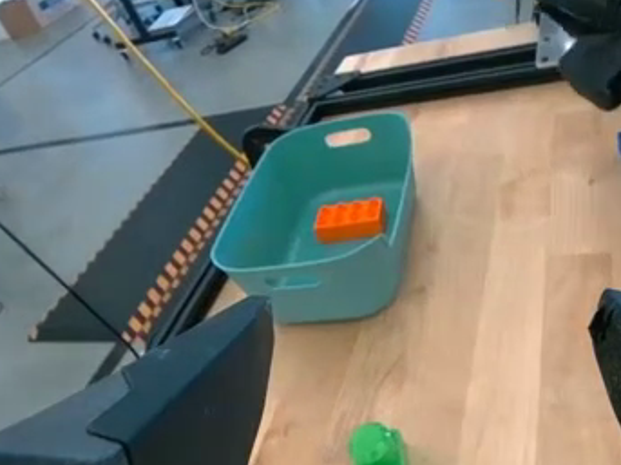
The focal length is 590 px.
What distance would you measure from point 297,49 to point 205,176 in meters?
1.324

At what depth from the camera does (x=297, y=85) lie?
125.55 inches

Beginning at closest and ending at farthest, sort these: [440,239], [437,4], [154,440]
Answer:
1. [154,440]
2. [440,239]
3. [437,4]

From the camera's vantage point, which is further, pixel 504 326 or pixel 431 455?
pixel 504 326

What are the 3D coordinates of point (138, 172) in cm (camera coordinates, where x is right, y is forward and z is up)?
(-85.3, 306.5, 30.1)

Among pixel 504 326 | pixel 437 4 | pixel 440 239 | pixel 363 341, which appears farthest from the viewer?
pixel 437 4

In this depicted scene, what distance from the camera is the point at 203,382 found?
78 mm

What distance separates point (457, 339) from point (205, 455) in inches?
14.40

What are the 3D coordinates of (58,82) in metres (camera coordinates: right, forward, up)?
(-2.001, 4.945, 1.209)

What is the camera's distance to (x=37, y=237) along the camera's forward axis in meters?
2.905

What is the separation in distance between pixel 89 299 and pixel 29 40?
475.9 centimetres

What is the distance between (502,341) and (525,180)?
18.7cm

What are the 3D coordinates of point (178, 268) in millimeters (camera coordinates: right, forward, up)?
(-476, 2221, -132)

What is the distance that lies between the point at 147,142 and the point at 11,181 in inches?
35.58

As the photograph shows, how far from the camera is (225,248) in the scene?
1.616 feet

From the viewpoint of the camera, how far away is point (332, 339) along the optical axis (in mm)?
469

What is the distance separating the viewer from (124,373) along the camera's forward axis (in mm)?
77

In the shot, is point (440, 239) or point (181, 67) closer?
point (440, 239)

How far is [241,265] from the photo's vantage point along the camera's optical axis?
0.504 metres

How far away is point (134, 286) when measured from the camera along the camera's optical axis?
225.9 centimetres

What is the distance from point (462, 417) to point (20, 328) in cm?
234.3

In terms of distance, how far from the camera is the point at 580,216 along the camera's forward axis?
0.464 m

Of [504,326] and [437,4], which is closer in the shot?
[504,326]
